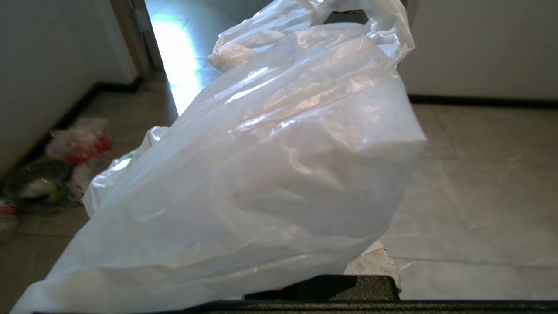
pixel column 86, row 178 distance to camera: 0.95 m
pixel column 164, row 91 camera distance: 1.38 m
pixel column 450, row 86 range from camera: 1.25 m
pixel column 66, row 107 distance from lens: 1.18 m
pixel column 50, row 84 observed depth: 1.09 m
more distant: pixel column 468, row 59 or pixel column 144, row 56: Pixel column 144, row 56
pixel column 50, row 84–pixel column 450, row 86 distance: 1.67 m
